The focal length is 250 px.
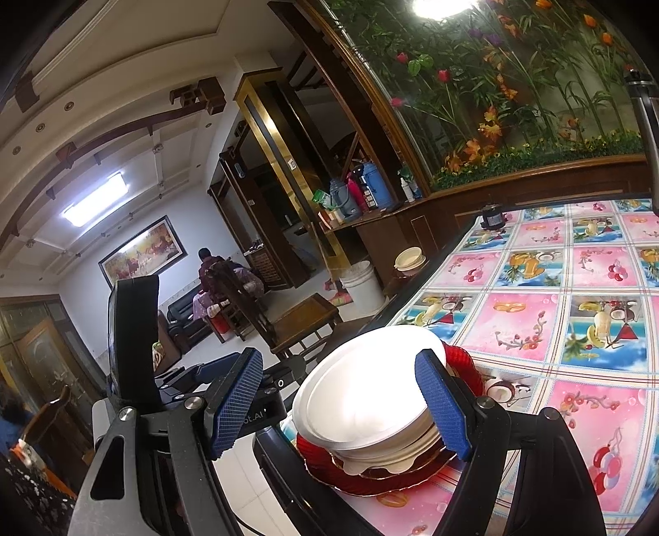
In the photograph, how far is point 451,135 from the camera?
1185mm

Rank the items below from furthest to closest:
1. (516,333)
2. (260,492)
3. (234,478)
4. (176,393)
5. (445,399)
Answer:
(234,478) → (260,492) → (516,333) → (176,393) → (445,399)

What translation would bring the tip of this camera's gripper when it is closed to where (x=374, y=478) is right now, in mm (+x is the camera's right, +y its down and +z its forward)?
(32, 132, 40)

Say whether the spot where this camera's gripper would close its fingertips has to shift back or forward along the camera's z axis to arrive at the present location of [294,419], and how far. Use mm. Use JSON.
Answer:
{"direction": "forward", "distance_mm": 76}

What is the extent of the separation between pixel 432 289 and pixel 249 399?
17.65 inches

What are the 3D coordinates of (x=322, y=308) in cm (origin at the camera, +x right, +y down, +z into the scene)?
(-7.8, 13.7, 139.9)

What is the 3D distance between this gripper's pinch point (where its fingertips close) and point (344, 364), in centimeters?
15.7

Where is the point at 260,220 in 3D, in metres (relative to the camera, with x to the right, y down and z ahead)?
(-1.199, -0.990, 3.780)

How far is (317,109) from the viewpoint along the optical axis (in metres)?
3.83

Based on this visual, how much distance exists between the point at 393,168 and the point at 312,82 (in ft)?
10.13

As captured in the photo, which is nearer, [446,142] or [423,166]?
[446,142]

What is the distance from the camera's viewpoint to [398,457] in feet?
0.53

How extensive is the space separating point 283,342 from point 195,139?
3606 mm

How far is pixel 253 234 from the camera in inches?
193.92

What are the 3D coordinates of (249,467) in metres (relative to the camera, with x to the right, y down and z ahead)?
(-0.510, 1.078, 1.136)

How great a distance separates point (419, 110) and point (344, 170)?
3.512 ft

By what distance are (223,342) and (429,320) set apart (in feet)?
11.77

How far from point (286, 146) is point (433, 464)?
2.40 metres

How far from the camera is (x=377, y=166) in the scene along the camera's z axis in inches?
62.82

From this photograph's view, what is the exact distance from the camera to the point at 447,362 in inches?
10.04

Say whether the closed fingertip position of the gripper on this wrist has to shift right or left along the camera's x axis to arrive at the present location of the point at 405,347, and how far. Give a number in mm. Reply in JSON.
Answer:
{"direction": "right", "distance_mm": 69}

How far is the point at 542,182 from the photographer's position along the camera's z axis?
0.87 metres

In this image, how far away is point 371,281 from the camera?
2.09 metres

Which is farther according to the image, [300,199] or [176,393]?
[300,199]

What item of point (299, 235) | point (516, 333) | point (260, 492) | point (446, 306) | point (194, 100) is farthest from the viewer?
point (299, 235)

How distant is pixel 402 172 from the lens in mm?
1519

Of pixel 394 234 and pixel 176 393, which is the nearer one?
pixel 176 393
